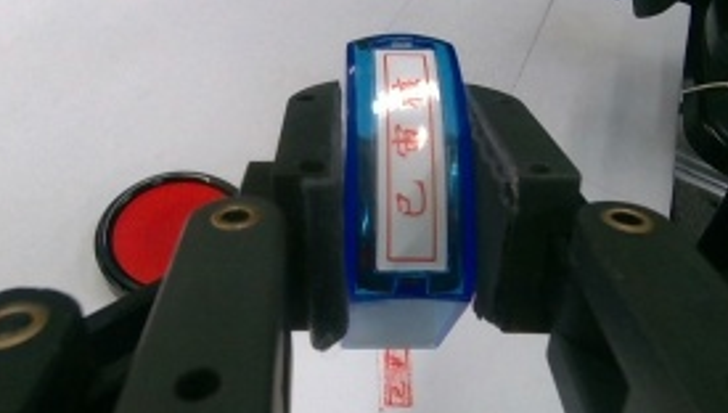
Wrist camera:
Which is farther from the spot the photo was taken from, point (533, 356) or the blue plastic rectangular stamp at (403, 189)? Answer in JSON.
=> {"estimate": "point (533, 356)"}
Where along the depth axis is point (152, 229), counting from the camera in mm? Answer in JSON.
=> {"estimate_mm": 245}
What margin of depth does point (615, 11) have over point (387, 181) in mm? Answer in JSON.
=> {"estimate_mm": 369}
